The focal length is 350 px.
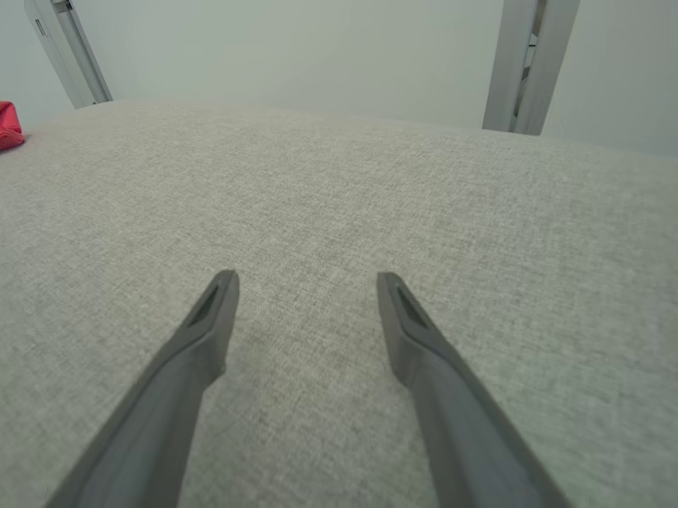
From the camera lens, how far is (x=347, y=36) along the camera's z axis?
521mm

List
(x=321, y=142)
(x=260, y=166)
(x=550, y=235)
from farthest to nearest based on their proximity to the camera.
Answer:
(x=321, y=142) > (x=260, y=166) > (x=550, y=235)

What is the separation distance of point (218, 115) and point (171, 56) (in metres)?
0.571

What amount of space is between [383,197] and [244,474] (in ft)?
0.403

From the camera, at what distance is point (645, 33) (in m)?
0.383

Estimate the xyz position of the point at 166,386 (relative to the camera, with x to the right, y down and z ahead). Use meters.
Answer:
(-0.034, 0.026, 0.065)

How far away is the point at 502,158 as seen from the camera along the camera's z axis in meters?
0.190

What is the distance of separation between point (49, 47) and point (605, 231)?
1.098 metres

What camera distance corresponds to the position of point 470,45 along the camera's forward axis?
1.515 ft

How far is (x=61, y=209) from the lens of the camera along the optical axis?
183mm

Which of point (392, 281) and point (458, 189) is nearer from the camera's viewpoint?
point (392, 281)

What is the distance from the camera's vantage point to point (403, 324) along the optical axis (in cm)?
8.6

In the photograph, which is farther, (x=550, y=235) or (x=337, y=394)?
(x=550, y=235)

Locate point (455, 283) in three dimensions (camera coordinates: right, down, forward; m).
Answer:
(0.038, 0.010, 0.121)

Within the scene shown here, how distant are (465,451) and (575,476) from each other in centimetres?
3.6

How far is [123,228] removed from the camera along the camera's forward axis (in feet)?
0.527

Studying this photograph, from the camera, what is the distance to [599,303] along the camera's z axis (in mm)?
113

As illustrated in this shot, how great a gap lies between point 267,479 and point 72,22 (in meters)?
1.138

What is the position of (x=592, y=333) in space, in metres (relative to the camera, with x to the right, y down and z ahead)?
(0.070, 0.022, 0.105)

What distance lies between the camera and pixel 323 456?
0.082 metres

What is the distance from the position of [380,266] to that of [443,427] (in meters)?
0.069

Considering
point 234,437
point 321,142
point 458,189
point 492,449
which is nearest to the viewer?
point 492,449

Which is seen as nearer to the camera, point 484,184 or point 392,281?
point 392,281
